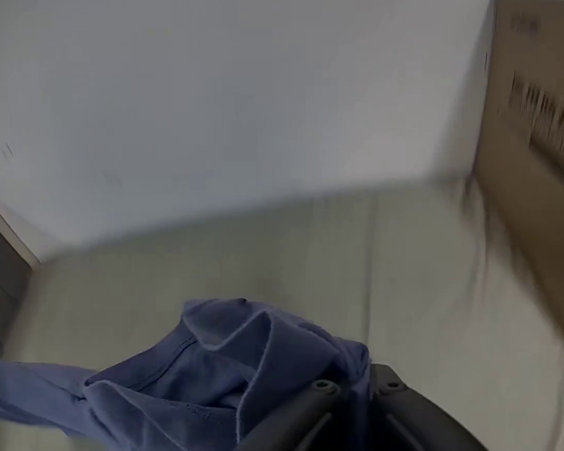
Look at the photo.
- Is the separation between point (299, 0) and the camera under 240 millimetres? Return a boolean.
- false
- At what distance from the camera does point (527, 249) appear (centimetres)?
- I'd estimate 43.3 centimetres.
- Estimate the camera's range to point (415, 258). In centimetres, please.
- It's roughly 50.0 centimetres from the lens.
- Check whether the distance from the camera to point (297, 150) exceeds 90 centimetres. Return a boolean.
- false
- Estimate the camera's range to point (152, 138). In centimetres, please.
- 63.3 centimetres, roughly.
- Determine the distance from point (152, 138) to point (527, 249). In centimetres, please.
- The distance is about 83.0 centimetres.
